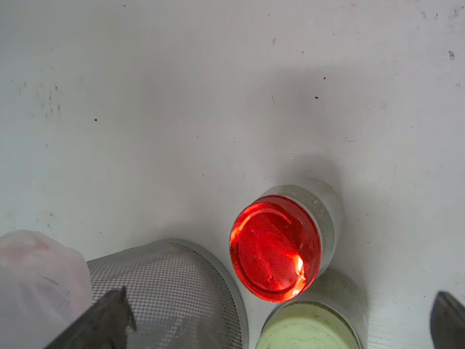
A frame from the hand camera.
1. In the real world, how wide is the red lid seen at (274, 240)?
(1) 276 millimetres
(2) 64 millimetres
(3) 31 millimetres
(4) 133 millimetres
2
